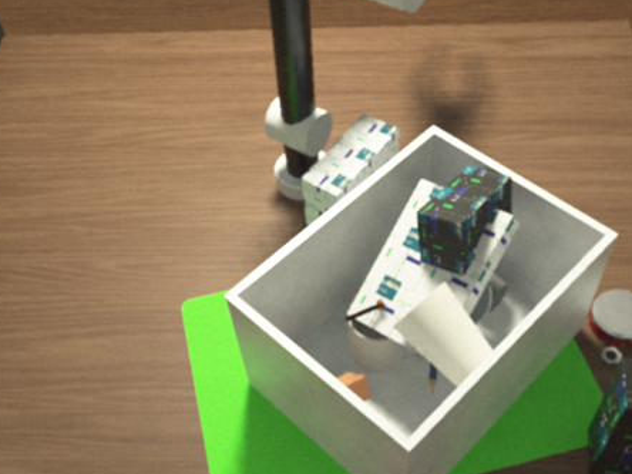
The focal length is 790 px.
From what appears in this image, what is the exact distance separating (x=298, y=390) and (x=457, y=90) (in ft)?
2.499

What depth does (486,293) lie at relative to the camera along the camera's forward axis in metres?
1.106

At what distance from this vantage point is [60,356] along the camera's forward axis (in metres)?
1.197

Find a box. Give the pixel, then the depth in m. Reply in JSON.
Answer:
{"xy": [460, 217], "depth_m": 0.983}

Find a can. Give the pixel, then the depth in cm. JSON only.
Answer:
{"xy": [621, 319], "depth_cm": 113.4}

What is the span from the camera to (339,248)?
1.111 m

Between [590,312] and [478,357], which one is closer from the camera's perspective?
[478,357]

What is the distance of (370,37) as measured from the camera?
5.355 ft

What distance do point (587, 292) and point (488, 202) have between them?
0.190m

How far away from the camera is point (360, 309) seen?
42.33 inches

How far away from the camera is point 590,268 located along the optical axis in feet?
3.245

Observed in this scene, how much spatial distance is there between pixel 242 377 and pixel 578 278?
49.2 centimetres

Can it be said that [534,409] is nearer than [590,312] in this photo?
Yes

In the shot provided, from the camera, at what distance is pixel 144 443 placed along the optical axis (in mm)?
1097

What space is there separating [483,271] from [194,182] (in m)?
0.601

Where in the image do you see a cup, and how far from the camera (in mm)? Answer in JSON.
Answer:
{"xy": [444, 335], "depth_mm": 947}

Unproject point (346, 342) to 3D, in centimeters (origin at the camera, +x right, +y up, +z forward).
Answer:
(4.6, -15.7, 117.6)

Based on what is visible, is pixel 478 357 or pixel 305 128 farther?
pixel 305 128

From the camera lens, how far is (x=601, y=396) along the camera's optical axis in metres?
1.097

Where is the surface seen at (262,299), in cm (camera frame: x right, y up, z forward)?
(-7.0, -8.2, 103.0)
